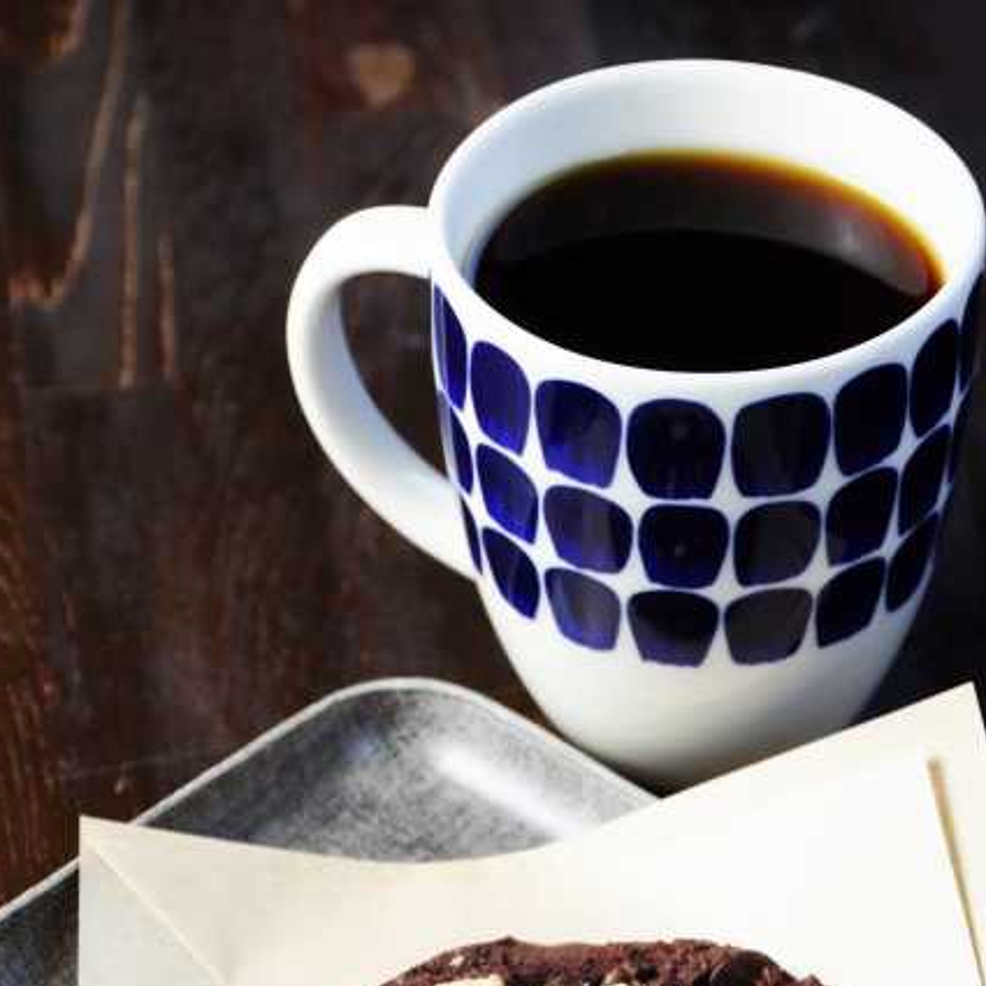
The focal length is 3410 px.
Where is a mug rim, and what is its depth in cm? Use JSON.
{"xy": [673, 374], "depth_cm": 49.5}
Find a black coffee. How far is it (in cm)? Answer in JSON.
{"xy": [704, 263], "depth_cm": 53.8}
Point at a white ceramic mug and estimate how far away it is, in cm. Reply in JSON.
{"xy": [671, 472], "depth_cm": 50.7}
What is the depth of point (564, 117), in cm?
54.2
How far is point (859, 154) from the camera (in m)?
0.541
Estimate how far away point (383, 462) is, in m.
0.568
